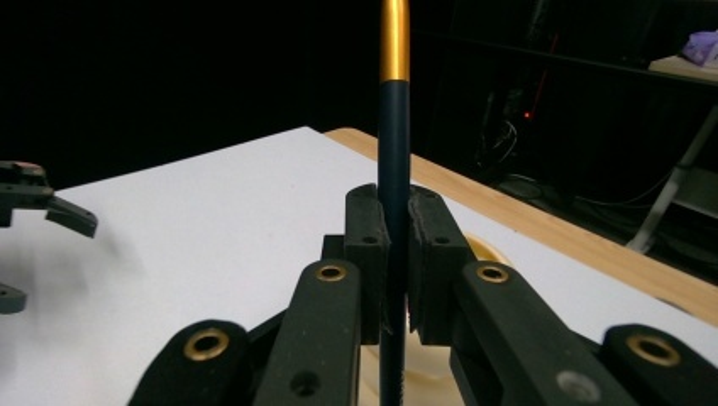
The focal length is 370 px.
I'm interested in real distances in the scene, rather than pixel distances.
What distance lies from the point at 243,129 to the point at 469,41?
78.3 cm

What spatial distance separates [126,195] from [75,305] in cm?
17.4

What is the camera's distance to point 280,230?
1.307 feet

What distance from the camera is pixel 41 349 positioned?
273 millimetres

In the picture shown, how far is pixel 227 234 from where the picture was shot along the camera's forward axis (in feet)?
1.281

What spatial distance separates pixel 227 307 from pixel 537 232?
1.158ft

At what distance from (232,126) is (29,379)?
1020mm

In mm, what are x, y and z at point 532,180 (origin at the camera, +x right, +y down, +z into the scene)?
(880, -114, 1854)

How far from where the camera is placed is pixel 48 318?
29.5 cm

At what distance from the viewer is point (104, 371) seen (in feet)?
0.849

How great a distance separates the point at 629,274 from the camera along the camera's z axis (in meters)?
0.381

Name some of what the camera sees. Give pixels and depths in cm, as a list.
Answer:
- stick [393, 127]: 9.8 cm
- holder [485, 251]: 22.6 cm

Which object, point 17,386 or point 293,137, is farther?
point 293,137

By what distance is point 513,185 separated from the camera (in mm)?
1844

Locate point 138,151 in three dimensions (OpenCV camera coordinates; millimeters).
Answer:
(-599, -140, 995)

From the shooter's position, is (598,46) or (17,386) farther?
(598,46)

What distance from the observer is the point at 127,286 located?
1.070 ft

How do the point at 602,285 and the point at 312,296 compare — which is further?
the point at 602,285
